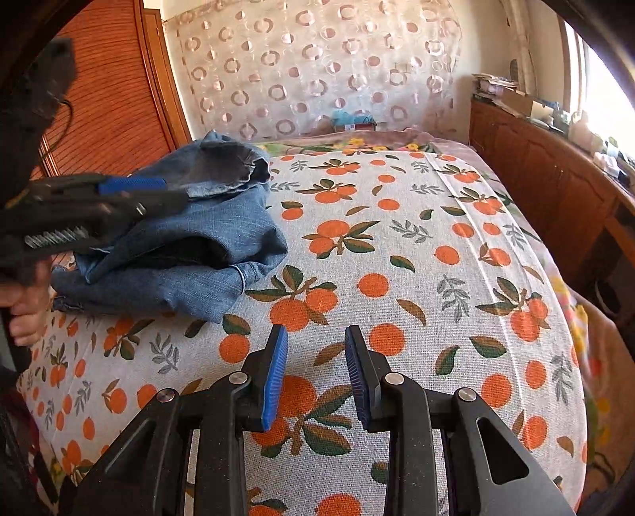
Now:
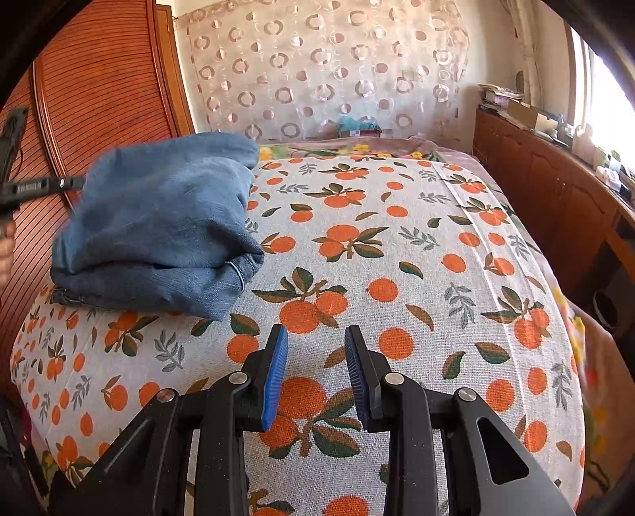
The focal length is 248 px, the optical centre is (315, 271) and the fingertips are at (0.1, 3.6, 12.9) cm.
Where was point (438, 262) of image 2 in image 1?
[431, 255]
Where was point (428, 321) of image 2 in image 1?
[420, 315]
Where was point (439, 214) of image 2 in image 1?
[432, 205]
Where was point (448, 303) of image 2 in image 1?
[441, 296]
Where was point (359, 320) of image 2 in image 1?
[349, 317]
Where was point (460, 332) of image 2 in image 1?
[454, 326]
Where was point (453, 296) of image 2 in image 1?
[446, 289]
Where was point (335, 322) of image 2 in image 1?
[325, 319]
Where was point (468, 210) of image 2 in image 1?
[462, 200]
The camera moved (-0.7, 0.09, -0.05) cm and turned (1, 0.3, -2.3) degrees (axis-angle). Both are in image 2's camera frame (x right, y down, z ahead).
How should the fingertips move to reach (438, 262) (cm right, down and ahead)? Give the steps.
Same point in image 1: (431, 255)
Lens distortion: small
Without the rotation = (431, 255) rotated by (-1, -0.3, 2.3) degrees = (430, 264)
Disparity in x = 430 - 438 = -8 px, too small to triangulate
Depth by eye ≈ 15.0 cm
Right of the camera ≈ 8.2 cm
Down from the camera ≈ -0.6 cm
From the fingertips = (right, down, depth) - fingertips = (8.2, -0.6, 15.0) - (0.1, 3.6, 12.9) = (8.1, -4.2, 2.1) cm
Would closing now pinch that exact spot? no
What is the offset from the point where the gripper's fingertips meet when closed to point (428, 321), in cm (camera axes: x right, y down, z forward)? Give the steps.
Same point in image 1: (420, 315)
Lens distortion: too large to triangulate
Depth by eye ≈ 12.1 cm
Right of the camera ≈ 6.1 cm
Down from the camera ≈ 2.6 cm
From the fingertips = (right, down, depth) - fingertips = (6.1, 2.6, 12.1) - (0.1, 3.6, 12.9) = (6.0, -1.0, -0.8) cm
Would closing now pinch that exact spot? no
